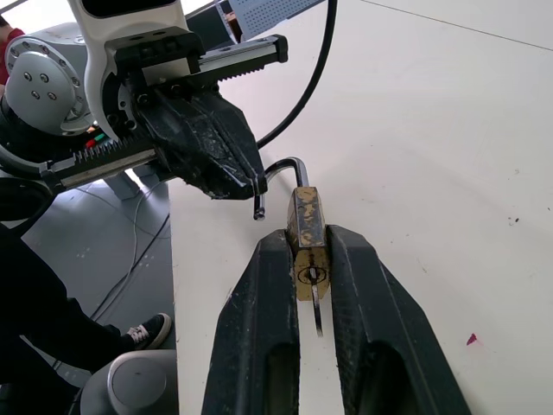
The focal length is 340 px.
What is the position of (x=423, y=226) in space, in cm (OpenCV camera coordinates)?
(9.3, 1.2, 20.8)

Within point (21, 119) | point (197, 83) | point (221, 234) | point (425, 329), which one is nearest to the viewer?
point (425, 329)

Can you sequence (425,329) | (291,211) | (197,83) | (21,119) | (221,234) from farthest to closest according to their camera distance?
(221,234), (21,119), (197,83), (291,211), (425,329)

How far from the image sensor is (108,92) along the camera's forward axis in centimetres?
14.7

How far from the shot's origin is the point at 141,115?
13.7cm

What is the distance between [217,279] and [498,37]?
344 mm

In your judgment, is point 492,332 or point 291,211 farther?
point 492,332

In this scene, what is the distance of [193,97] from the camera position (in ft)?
0.428

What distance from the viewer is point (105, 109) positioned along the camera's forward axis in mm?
153

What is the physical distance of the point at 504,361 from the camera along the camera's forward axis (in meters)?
0.145

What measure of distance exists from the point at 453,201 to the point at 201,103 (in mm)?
168

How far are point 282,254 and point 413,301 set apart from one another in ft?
0.095

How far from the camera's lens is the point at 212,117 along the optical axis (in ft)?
0.371

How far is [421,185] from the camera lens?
0.232 meters

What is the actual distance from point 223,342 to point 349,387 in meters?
0.026

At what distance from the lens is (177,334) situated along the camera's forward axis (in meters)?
0.230

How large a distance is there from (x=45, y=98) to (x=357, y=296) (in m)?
0.219

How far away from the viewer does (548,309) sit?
0.151 meters

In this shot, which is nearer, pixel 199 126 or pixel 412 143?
pixel 199 126

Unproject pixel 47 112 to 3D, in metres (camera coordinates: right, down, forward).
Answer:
(-0.137, -0.058, 0.207)

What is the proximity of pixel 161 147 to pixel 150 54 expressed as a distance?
0.039 meters

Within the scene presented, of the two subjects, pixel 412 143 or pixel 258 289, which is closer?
pixel 258 289

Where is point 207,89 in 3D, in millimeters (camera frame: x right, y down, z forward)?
(-26, -48, 138)
